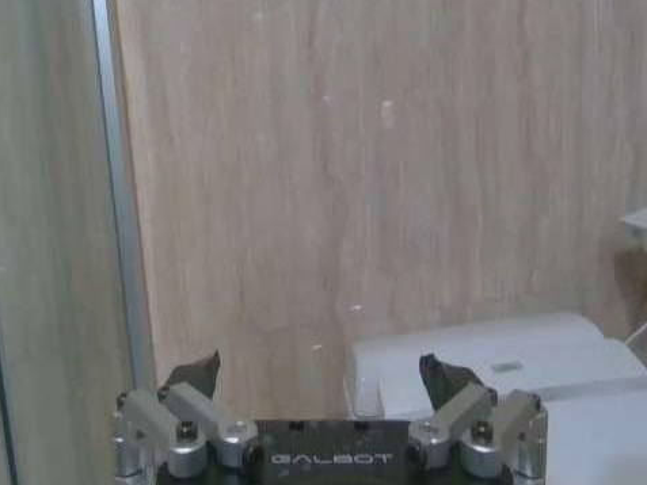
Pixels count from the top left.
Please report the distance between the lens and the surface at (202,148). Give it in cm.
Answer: About 82.5 cm from the camera.
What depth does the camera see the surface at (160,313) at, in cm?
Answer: The surface at (160,313) sits about 85.0 cm away.
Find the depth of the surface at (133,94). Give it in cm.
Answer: It's 81.1 cm away.
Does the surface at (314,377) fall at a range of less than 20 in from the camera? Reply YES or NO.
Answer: NO
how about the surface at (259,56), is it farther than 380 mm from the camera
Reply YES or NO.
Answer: YES
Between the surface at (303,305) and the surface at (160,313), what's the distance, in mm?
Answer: The distance is about 280 mm.
